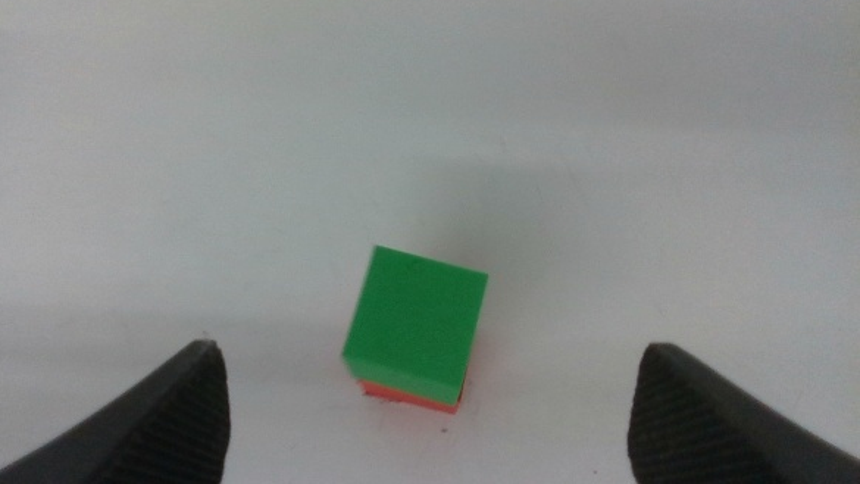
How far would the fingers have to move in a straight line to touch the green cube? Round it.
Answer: around 16 cm
